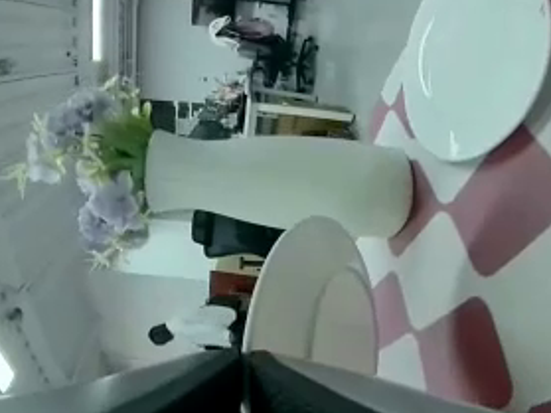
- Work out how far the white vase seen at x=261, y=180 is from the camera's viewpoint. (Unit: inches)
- 9.8 in.
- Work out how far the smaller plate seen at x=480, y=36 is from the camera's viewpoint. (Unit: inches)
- 5.7 in.
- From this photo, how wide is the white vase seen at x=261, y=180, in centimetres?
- 7.8 cm.
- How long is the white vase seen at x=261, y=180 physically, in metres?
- 0.226 m.
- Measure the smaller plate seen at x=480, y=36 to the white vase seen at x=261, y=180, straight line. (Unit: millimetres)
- 190 mm.
